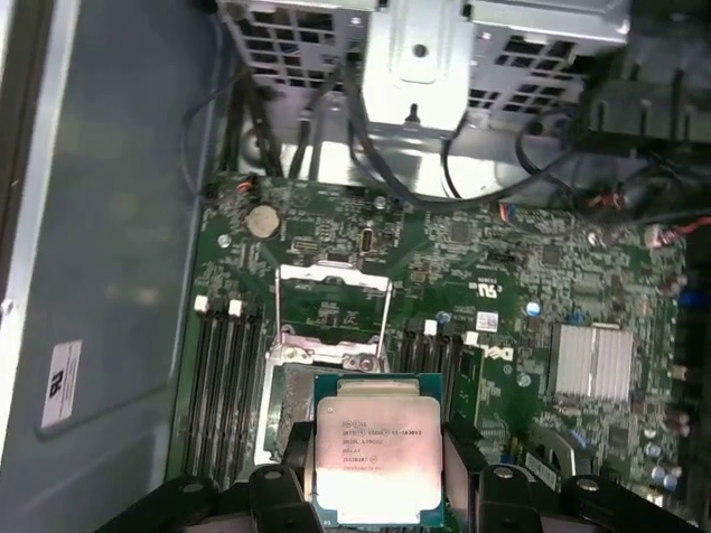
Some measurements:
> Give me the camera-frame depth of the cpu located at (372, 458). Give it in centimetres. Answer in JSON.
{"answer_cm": 15}
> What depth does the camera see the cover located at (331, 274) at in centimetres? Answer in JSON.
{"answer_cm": 28}
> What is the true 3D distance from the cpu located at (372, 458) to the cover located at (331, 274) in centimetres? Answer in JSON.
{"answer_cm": 14}
